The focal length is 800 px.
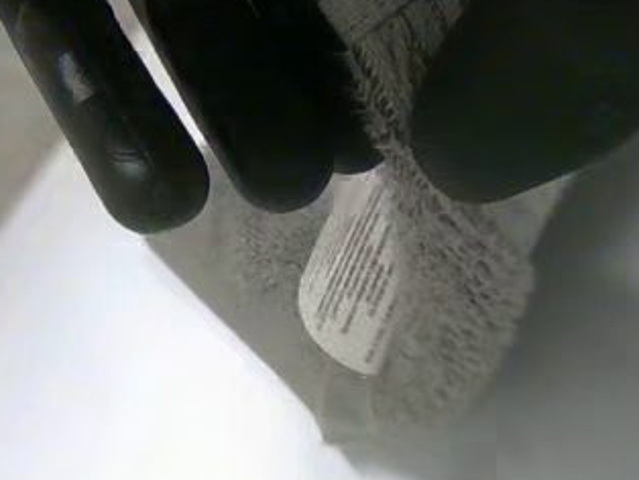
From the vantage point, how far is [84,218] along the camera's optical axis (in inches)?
22.31

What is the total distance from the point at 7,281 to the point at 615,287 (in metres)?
0.52

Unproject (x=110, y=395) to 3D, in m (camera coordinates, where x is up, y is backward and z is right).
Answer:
(-0.078, -0.412, -0.105)

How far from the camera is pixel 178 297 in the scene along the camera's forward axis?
0.41m

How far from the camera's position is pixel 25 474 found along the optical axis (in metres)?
0.44

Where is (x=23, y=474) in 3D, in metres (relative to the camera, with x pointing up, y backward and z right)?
(-0.127, -0.444, -0.160)

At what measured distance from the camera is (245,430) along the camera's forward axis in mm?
314

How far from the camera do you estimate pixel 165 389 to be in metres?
0.37

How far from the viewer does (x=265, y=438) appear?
30.2 cm

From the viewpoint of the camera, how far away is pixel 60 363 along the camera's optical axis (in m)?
0.48

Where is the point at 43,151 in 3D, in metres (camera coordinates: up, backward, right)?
(0.077, -0.707, -0.239)

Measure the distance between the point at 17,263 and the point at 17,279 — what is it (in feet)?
0.08

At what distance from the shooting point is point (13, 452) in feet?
1.53

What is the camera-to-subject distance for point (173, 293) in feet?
1.36
